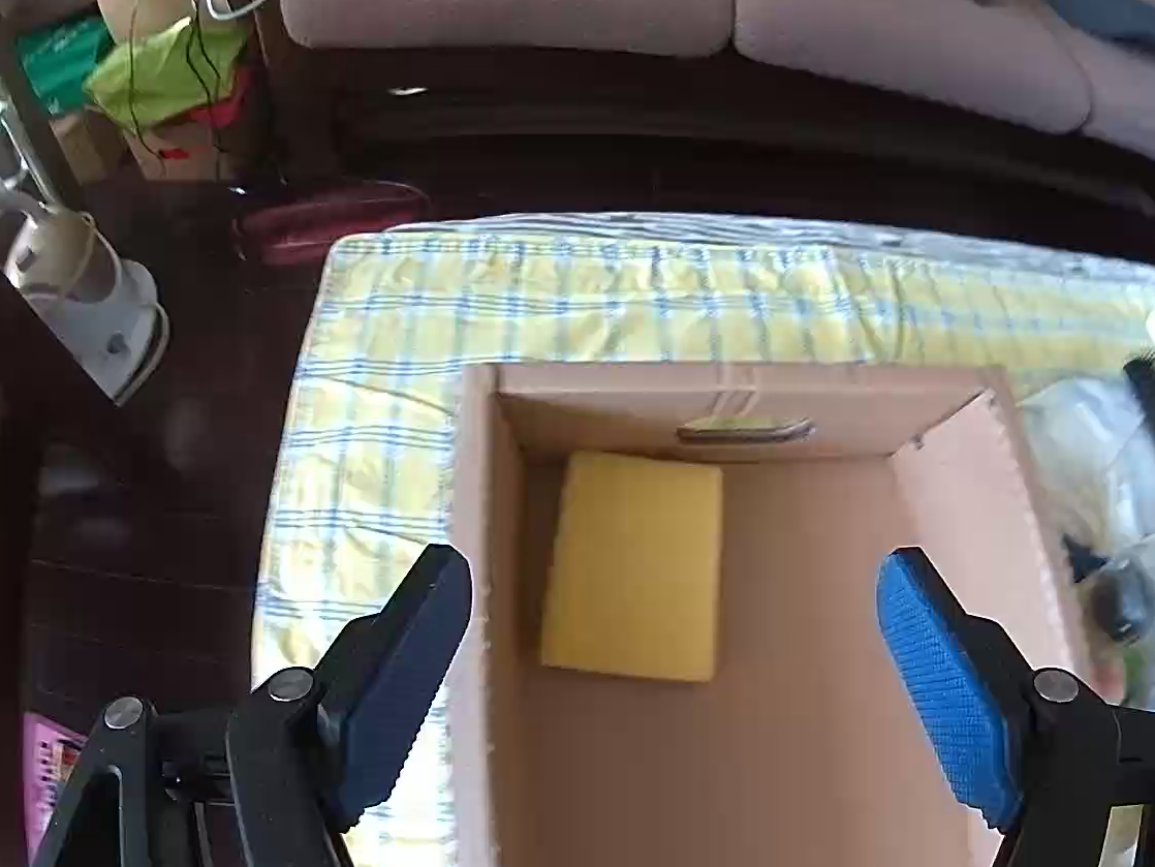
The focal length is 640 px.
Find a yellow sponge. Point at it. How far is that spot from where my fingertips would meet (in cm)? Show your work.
Where the fingertips would meet: at (671, 555), depth ≈ 13.1 cm
Yellow sponge: at (638, 532), depth ≈ 26.9 cm
Ahead = object depth − fingertip depth = 26.9 − 13.1 = 13.8 cm
Right of the fingertips ≈ -1.4 cm
Down from the fingertips ≈ 2.7 cm
Straight-line distance = √(ahead² + right² + down²) = √(13.8² + (-1.4)² + 2.7²) = 14.1 cm
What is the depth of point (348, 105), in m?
0.857
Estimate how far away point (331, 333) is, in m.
0.328
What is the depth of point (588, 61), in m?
0.773
